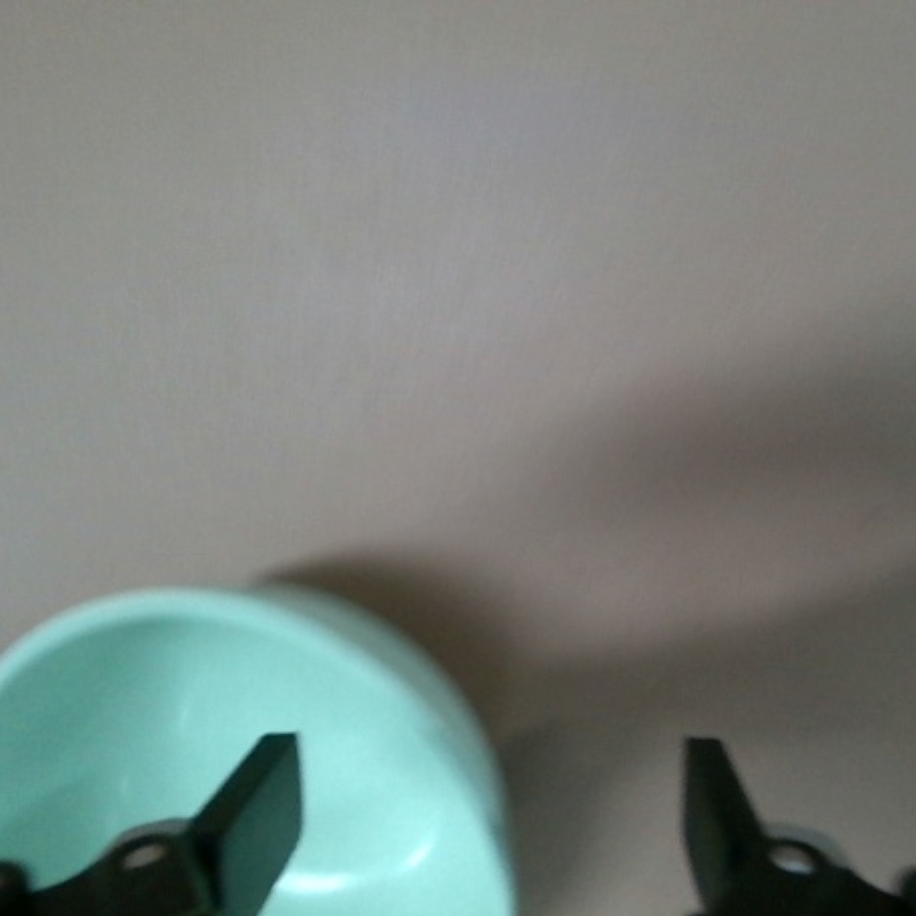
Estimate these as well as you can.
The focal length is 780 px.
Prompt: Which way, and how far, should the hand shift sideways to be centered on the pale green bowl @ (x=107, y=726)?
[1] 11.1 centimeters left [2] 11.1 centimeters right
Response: 1

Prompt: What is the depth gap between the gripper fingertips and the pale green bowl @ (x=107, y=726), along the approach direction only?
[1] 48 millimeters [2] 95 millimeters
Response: 1

